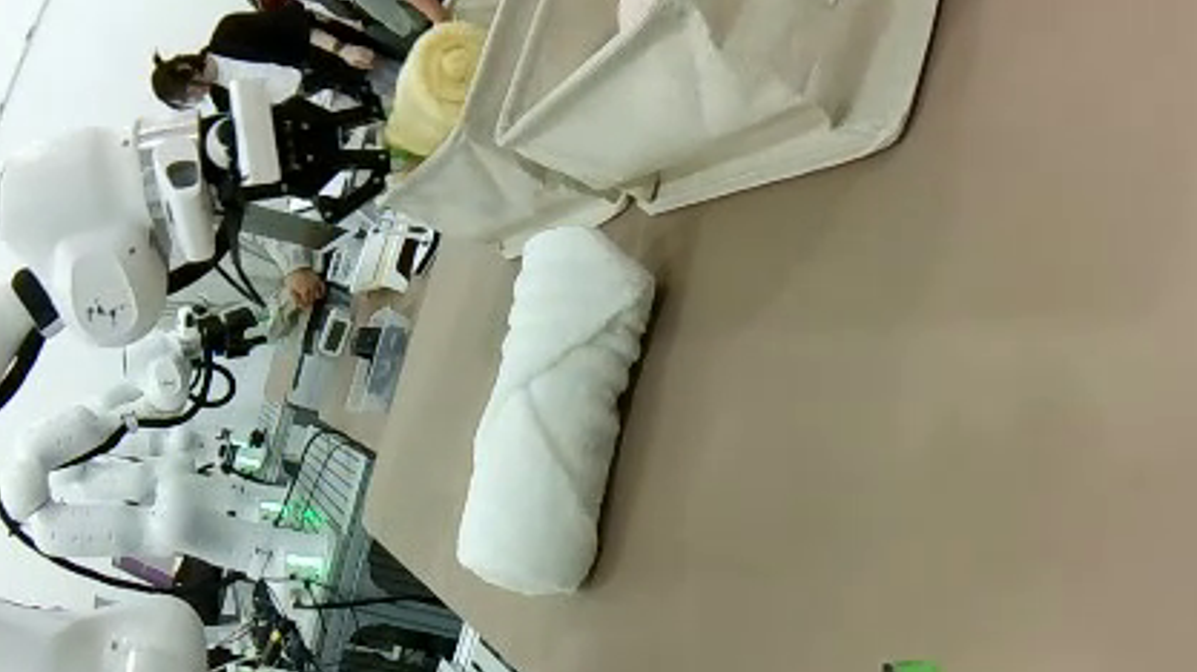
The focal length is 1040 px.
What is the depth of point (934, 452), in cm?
38.2
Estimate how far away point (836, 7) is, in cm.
43.7
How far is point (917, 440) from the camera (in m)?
0.39
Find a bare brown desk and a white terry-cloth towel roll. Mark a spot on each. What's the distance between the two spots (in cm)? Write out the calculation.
Bare brown desk: pixel (1175, 371), depth ≈ 29.0 cm
White terry-cloth towel roll: pixel (558, 420), depth ≈ 59.1 cm
Offset across the image ≈ 20.5 cm
Depth offset = 59.1 − 29.0 = 30.1 cm
Total distance = √(offset across the image² + depth offset²) = √(20.5² + 30.1²) = 36.4 cm
